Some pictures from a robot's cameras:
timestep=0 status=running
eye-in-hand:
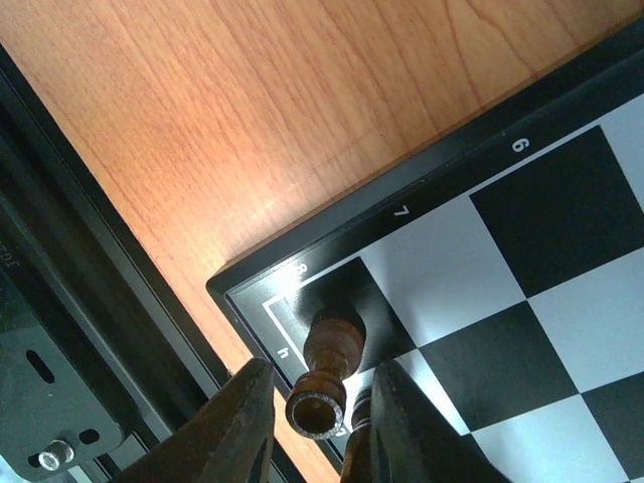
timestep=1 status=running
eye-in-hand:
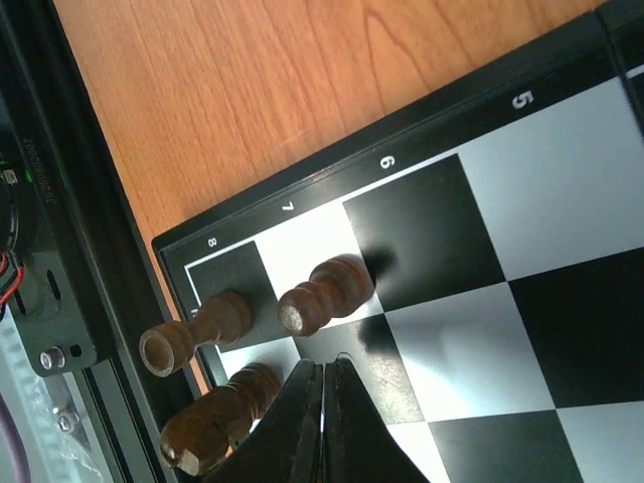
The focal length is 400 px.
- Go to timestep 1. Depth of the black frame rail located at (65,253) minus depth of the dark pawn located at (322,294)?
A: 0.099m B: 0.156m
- A
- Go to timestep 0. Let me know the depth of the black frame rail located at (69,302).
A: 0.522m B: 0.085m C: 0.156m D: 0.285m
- C
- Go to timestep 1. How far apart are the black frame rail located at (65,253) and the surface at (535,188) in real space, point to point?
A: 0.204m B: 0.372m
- A
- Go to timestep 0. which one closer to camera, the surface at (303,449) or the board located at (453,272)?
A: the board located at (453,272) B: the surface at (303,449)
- A
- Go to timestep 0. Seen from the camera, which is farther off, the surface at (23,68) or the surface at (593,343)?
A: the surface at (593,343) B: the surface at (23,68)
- B
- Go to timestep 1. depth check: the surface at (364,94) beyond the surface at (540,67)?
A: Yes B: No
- A
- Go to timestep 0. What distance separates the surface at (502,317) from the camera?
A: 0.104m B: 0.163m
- A
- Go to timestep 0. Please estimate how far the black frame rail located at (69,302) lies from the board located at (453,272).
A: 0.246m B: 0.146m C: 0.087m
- B
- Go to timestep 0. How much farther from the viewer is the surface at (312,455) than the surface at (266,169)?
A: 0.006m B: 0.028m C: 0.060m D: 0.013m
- B
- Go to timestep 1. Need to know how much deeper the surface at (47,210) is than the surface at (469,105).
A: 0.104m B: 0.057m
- A
